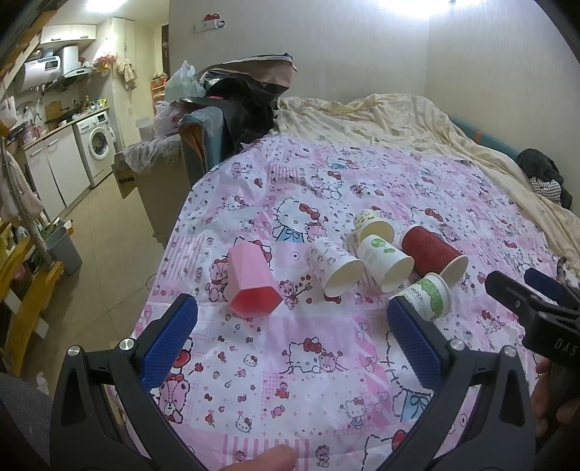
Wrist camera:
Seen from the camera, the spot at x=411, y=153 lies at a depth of 891 mm.
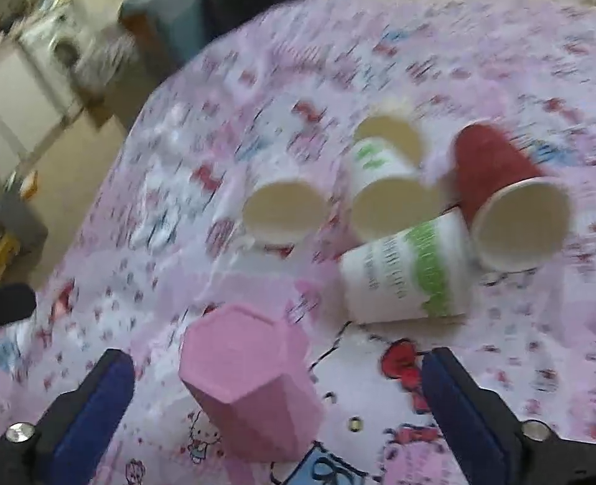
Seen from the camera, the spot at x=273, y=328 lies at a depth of 165 mm.
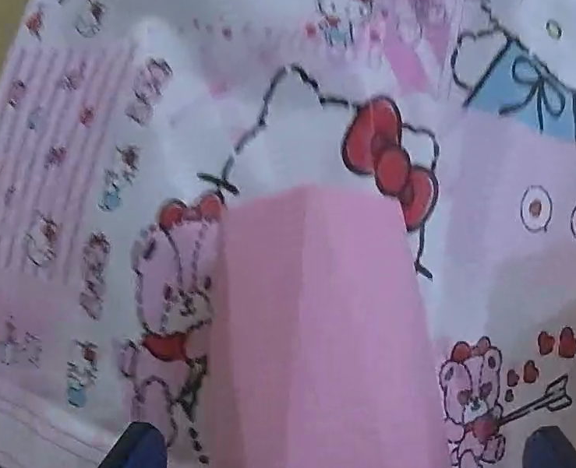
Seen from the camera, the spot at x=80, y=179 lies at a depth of 177 mm.
